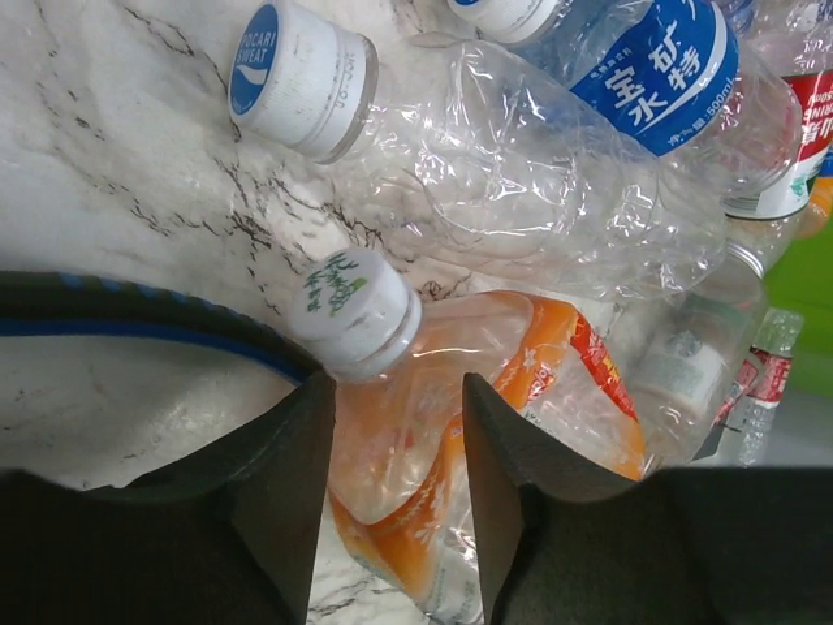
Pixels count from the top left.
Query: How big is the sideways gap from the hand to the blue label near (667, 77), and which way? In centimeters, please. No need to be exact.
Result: About 9 cm to the right.
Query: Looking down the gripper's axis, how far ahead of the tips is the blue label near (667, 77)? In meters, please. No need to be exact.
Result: Still 0.09 m.
